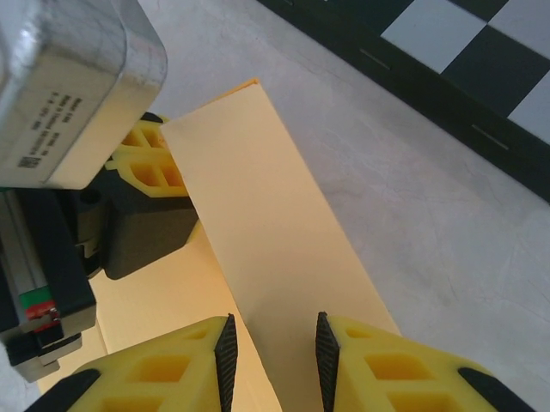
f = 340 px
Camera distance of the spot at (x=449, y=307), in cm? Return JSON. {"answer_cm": 18.7}
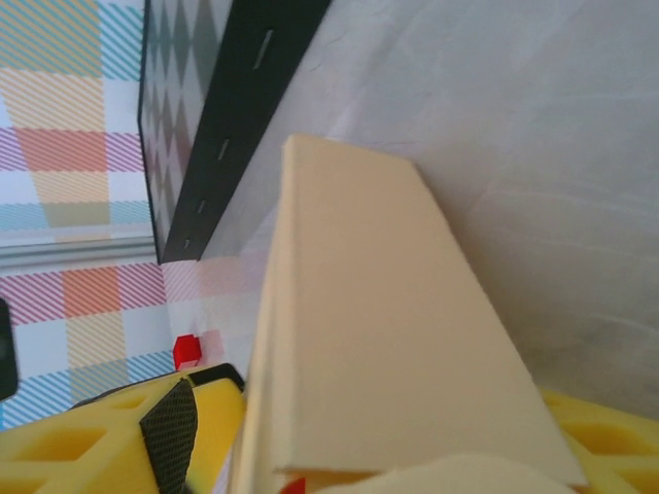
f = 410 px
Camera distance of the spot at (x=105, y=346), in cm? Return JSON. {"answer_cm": 69.6}
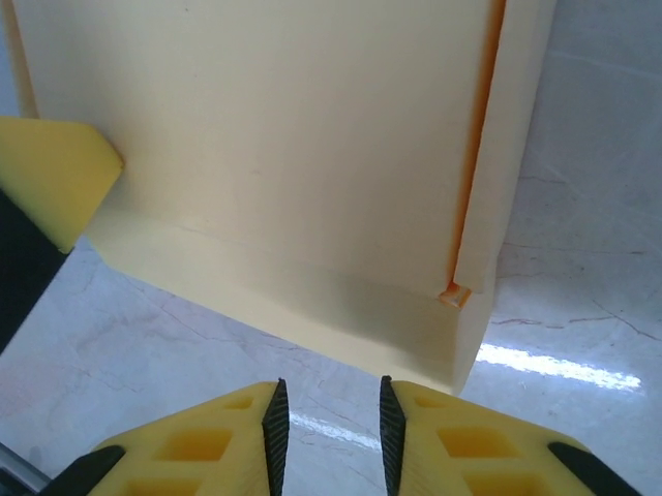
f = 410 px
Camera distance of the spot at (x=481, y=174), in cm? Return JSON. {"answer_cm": 7.2}
